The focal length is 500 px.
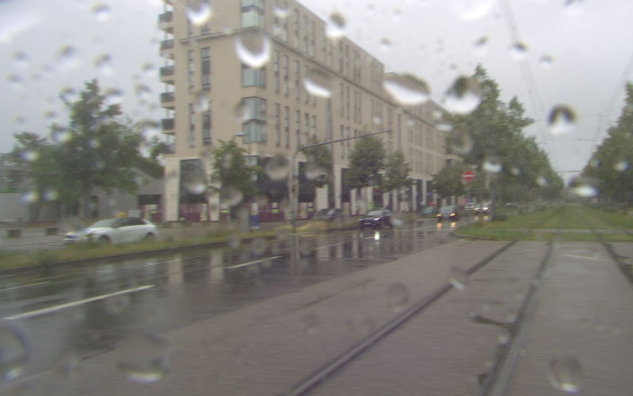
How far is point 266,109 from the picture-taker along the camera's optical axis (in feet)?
180

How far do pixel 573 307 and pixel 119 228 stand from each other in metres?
21.3

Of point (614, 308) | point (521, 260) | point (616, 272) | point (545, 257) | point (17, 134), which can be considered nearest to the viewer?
point (614, 308)

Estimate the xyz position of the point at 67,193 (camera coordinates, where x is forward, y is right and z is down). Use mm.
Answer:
(55049, -26079, -352)

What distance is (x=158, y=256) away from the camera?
66.4 ft

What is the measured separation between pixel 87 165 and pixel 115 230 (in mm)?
5040

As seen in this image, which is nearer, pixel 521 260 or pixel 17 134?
pixel 521 260

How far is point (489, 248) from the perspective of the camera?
15948 mm

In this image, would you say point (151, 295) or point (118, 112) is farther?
point (118, 112)

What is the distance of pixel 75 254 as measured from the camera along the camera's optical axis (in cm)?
1673

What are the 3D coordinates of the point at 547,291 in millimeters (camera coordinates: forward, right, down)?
(8014, 3891, 1511)

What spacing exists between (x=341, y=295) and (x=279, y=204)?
48582 mm

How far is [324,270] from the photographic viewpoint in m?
11.6

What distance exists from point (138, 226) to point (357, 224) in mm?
19534

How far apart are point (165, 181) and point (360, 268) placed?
166ft

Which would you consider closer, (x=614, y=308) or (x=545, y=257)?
(x=614, y=308)

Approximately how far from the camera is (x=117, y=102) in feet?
66.2

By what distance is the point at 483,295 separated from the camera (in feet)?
25.6

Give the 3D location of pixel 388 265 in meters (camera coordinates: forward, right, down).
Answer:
(12.38, 1.82, 1.64)

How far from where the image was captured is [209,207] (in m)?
56.2

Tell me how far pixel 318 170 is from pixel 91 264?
20.7 metres

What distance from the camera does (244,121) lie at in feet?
177

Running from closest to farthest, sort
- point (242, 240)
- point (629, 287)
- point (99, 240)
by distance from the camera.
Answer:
point (629, 287)
point (99, 240)
point (242, 240)
